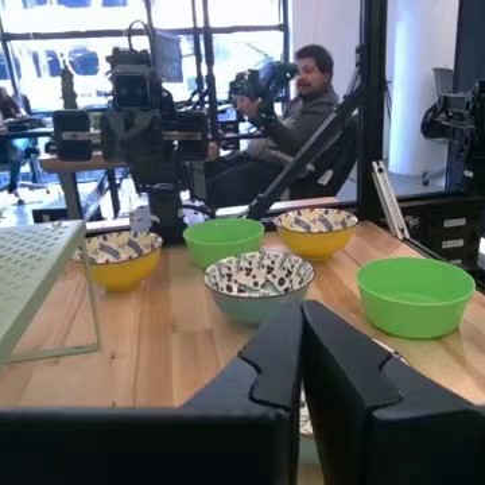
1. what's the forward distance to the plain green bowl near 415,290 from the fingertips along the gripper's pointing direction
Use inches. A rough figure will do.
Roughly 15 in ahead of the tips.
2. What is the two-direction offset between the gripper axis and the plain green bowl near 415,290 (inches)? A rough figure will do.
You'd move 7 in right and 7 in down.
